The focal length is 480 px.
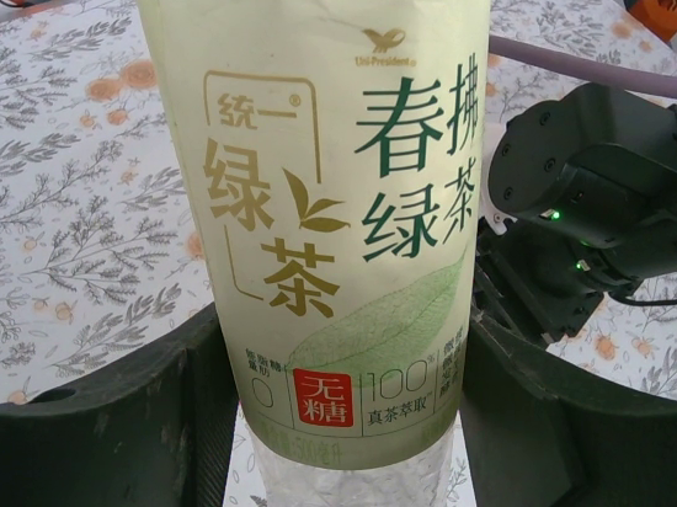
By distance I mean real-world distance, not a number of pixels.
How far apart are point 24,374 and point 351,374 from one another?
14.01 inches

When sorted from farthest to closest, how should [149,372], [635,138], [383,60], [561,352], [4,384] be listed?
[561,352]
[4,384]
[635,138]
[149,372]
[383,60]

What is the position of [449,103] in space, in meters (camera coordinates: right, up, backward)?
(0.017, 0.022, -0.071)

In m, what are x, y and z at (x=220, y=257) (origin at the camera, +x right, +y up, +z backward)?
(-0.022, -0.001, -0.091)

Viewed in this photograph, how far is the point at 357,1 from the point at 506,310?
30.2 cm

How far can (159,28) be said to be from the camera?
0.07 meters

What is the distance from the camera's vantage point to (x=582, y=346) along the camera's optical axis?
0.43 metres

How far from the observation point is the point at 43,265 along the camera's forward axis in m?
0.39

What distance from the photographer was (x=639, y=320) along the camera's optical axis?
1.468ft

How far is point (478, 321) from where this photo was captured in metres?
0.12

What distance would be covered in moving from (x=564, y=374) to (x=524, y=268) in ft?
0.80

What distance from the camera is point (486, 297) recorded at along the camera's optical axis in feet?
1.11

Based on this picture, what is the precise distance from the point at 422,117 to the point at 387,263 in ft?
0.08

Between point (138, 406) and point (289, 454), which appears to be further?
point (289, 454)

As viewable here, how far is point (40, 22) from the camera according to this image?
0.50 m

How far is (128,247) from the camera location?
1.335ft

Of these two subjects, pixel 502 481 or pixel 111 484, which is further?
pixel 502 481

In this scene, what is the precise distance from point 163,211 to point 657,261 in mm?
370

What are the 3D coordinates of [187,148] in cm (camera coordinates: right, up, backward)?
(-2.5, 1.8, -8.1)

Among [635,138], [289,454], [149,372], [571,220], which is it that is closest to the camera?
[149,372]

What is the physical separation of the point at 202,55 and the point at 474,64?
41mm

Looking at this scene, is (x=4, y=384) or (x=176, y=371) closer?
(x=176, y=371)

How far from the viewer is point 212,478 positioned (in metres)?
0.11
